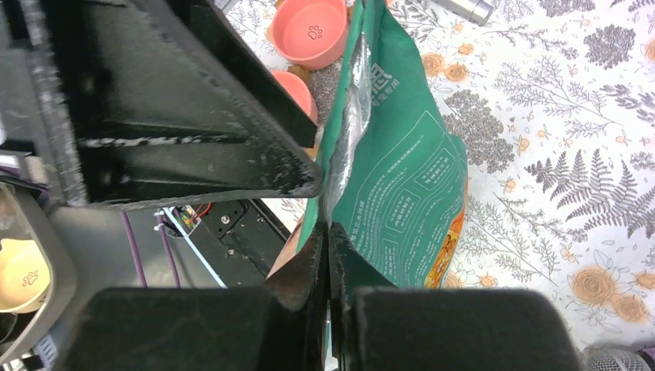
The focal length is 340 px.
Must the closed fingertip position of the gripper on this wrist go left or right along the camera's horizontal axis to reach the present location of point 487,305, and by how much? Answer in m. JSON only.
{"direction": "right", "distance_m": 0.016}

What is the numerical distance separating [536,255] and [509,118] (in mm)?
188

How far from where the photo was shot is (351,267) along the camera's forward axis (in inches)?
3.63

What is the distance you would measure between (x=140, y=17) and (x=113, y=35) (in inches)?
0.48

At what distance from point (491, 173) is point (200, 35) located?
42.1 centimetres

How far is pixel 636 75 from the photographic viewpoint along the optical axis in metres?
0.428

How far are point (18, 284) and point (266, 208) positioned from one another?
0.498 m

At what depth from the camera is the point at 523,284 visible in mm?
425

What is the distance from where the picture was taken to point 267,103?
0.532ft

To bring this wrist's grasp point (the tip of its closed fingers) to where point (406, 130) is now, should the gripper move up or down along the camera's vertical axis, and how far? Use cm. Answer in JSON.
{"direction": "up", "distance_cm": 5.0}

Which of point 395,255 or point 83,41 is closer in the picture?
point 83,41

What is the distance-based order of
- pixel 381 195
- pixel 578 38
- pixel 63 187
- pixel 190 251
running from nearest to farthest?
pixel 63 187 < pixel 381 195 < pixel 578 38 < pixel 190 251

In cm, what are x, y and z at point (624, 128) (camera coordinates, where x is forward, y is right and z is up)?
(42.2, 37.5, 7.7)

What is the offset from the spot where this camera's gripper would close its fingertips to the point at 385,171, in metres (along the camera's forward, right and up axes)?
(0.032, 0.031, 0.028)

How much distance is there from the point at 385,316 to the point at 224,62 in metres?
0.149

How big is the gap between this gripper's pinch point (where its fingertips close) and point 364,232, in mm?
38

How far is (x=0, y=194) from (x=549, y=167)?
950 mm

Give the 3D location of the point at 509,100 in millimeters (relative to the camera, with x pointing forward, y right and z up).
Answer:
(468, 252, 126)

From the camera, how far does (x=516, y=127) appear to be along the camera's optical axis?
1.506 ft

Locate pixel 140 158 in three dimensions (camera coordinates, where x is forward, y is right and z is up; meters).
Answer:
(0.116, -0.067, 0.011)

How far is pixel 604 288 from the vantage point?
1.312 feet

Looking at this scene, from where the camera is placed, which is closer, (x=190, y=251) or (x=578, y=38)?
(x=578, y=38)

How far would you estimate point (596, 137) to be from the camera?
429 mm

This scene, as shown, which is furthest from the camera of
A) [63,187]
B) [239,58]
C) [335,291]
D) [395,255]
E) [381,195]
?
[395,255]

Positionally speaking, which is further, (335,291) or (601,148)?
(601,148)

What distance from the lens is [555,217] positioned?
42.7 cm

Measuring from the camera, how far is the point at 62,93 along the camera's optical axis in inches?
3.55
